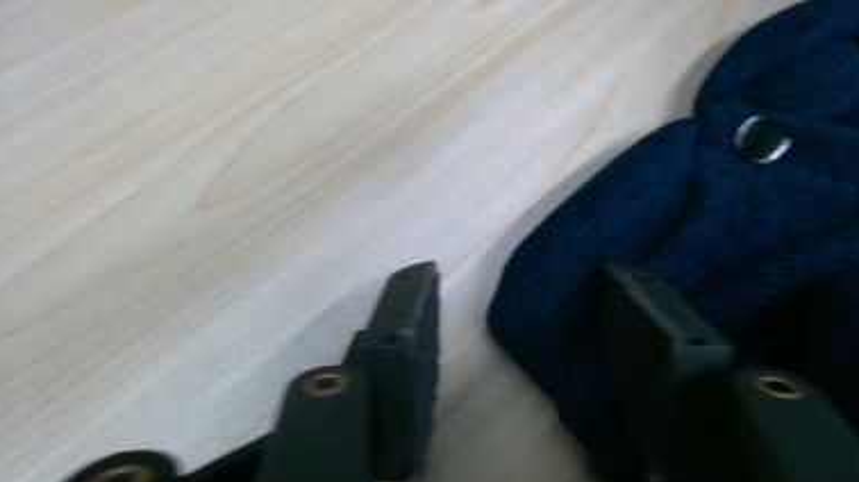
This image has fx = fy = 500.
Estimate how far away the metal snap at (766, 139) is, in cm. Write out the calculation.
True span: about 1.2 cm
Edge pixels: (735, 139), (791, 139)
Span in pixels = 791 - 735 = 56 px
Distance = focal length * true span / span in pixels = 500 * 1.2 / 56 = 10.7 cm
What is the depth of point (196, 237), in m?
0.116
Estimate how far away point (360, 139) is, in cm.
13.1
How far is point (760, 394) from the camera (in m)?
0.064
